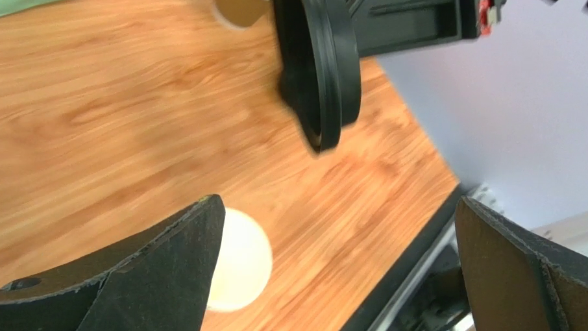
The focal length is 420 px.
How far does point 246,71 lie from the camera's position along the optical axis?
24.06 inches

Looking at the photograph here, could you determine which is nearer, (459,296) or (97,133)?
(97,133)

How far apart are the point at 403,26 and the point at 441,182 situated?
1.946ft

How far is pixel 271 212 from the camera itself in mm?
537

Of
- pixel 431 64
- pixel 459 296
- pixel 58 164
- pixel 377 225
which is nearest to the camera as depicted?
pixel 58 164

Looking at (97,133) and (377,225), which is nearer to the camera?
(97,133)

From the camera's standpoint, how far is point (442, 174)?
78.3 centimetres

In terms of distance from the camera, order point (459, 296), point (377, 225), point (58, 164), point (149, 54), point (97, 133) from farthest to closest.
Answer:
point (377, 225) > point (459, 296) > point (149, 54) > point (97, 133) > point (58, 164)

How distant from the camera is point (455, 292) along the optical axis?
0.580 m

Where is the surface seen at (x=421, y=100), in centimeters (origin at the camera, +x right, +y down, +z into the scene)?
(26.0, -13.1, 83.0)

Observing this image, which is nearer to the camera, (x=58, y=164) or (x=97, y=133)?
(x=58, y=164)

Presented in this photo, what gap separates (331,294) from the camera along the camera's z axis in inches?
21.02

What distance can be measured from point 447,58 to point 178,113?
51.2cm

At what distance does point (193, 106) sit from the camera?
537 mm

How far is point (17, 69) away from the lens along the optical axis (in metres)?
0.442

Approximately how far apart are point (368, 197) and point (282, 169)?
15.5 cm

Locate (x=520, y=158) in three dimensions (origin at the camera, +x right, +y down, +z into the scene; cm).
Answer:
(44.2, -1.4, 77.7)

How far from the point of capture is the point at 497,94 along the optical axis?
0.744 m

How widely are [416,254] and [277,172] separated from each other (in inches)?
10.49

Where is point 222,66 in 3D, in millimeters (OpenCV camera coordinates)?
(-96, -136, 590)

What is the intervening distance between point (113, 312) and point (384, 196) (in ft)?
2.001

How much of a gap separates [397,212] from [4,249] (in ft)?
1.633

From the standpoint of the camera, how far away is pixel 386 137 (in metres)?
0.731
